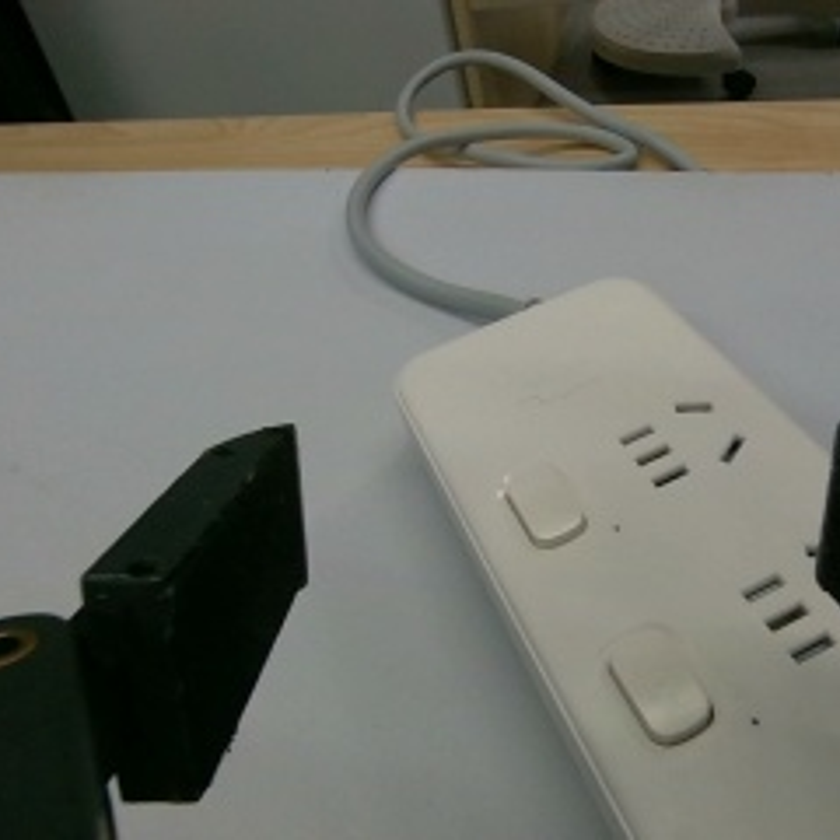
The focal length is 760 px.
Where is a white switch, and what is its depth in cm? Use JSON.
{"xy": [540, 495], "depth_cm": 15.1}
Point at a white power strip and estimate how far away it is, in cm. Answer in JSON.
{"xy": [635, 477], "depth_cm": 15.2}
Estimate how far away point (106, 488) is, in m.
0.22
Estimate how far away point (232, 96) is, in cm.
138.3
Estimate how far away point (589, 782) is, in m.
0.12
